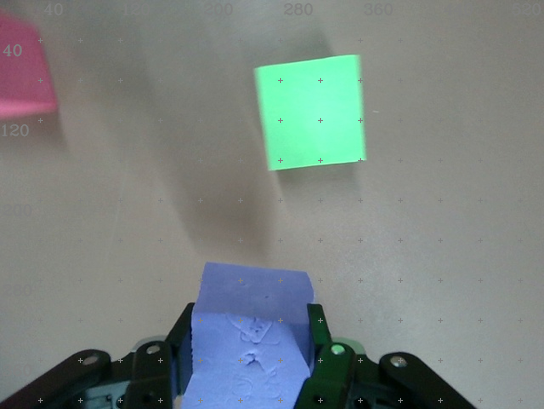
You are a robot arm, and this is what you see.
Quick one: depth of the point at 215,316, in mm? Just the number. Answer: 136
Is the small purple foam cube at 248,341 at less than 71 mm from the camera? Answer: no
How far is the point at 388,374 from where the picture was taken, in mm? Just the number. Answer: 101
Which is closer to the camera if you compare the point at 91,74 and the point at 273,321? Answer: point at 273,321
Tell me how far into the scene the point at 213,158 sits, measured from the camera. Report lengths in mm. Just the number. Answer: 266
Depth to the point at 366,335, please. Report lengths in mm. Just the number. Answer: 292
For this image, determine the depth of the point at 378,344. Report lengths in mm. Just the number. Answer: 293
